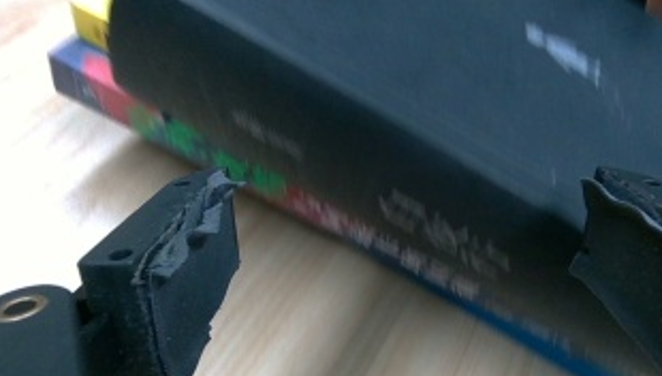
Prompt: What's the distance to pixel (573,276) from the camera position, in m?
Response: 0.096 metres, roughly.

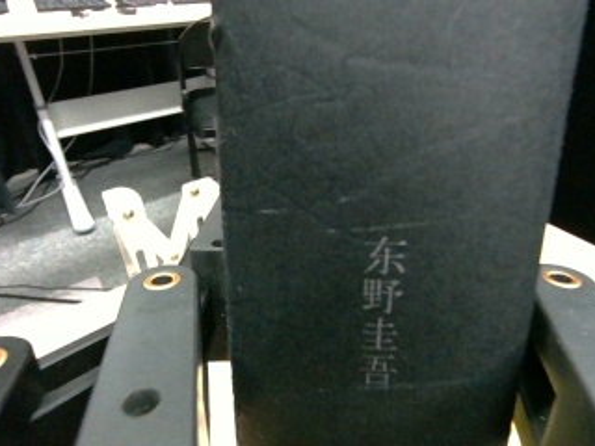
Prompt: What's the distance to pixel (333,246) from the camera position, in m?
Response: 0.060 metres, roughly.

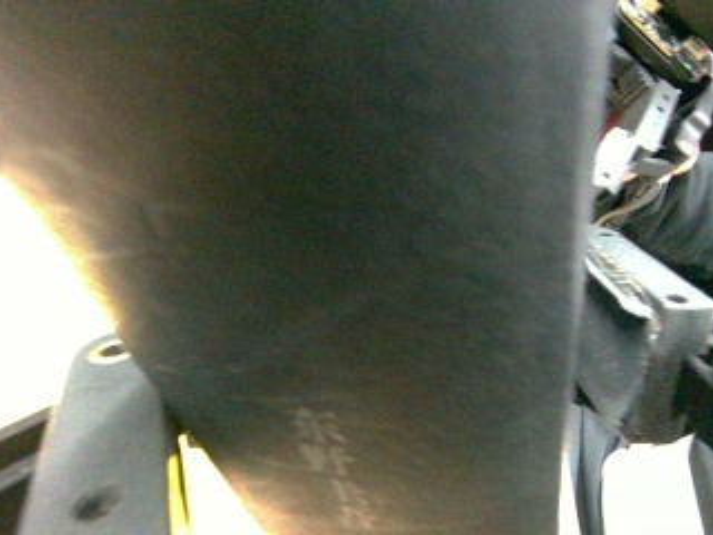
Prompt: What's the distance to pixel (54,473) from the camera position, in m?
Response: 0.055 metres, roughly.

